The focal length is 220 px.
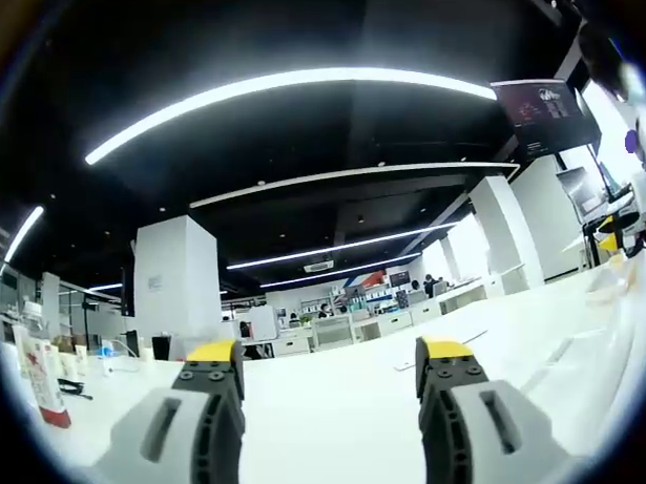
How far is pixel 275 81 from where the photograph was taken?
135.6 centimetres

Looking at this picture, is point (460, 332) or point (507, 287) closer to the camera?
point (460, 332)

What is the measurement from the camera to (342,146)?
2670mm

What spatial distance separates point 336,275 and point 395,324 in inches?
122.99

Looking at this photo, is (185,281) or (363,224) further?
(363,224)

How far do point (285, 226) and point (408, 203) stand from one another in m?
2.492

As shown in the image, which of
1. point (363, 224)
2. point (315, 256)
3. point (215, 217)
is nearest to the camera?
point (215, 217)

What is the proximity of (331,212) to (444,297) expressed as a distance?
2.418 m

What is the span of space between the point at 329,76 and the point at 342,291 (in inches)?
178.65

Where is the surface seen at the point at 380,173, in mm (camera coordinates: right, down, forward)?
(882, -1043, 3199)

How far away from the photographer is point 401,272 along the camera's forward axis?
5.122 metres

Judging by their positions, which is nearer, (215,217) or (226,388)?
(226,388)

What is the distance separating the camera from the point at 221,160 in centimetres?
240.1

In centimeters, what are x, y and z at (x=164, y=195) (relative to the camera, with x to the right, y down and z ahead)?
(-230.2, -65.7, 256.0)

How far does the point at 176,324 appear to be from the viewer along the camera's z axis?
222.9 centimetres

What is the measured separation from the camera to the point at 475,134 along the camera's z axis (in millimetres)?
2634

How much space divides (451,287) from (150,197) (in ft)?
21.203

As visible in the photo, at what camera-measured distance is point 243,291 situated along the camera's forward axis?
532.3 centimetres

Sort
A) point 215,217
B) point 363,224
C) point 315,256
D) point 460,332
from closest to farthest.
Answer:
point 460,332
point 215,217
point 363,224
point 315,256

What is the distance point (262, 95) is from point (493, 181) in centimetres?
444.8

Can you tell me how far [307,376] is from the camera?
0.574 meters

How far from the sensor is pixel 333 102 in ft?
6.662

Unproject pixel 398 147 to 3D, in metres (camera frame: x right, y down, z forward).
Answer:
(1.071, -1.340, 2.815)
